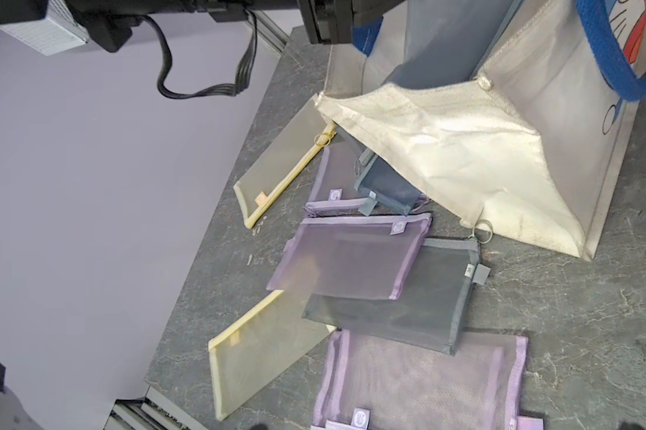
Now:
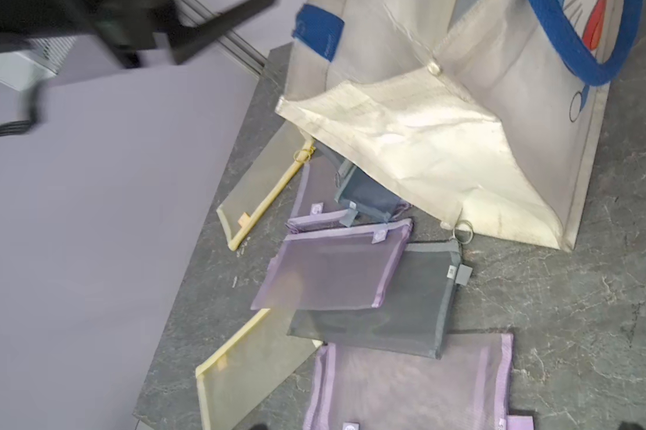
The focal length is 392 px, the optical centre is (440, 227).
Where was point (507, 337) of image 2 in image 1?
[521, 339]
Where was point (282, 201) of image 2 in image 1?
[300, 184]
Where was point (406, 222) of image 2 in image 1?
[425, 216]
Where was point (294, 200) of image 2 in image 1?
[312, 183]
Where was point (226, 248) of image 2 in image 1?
[242, 226]
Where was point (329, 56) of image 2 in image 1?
[367, 51]
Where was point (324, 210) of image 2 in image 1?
[342, 196]
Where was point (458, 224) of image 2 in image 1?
[478, 223]
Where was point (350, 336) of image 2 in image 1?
[365, 324]
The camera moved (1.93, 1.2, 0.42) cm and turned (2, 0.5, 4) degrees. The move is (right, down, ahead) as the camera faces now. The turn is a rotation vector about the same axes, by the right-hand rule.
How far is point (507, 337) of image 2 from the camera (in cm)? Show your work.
Same point in image 1: (521, 339)
Lens distortion: small, but non-square pixels can throw off triangulation
Depth ~ 36.5 cm
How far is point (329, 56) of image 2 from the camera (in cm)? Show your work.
Same point in image 1: (367, 51)
Lens distortion: small, but non-square pixels can throw off triangulation
Depth ~ 32.7 cm
